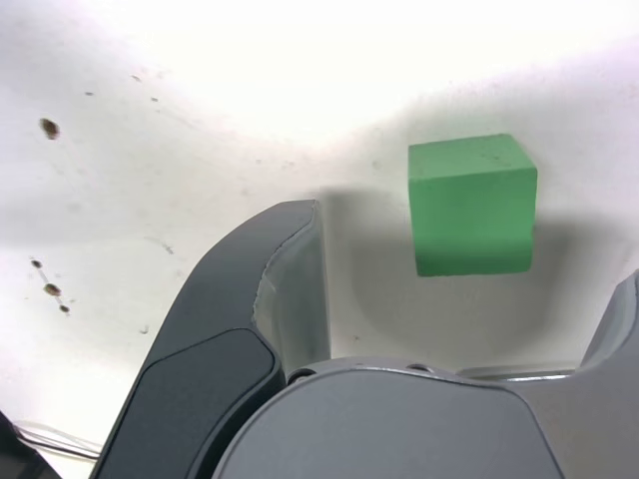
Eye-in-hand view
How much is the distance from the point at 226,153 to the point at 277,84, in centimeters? 4.1 centimeters
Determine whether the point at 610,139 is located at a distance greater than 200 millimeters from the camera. nope
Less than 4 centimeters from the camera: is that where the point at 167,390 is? nope
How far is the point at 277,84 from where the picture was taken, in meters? 0.161 meters
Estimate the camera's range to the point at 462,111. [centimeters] 15.1 centimeters
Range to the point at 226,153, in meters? 0.181 meters
